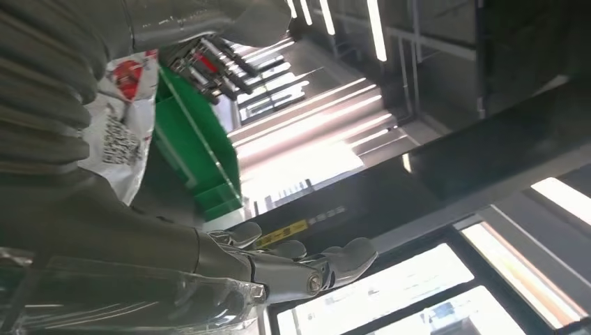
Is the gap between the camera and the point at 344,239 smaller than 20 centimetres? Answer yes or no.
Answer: no
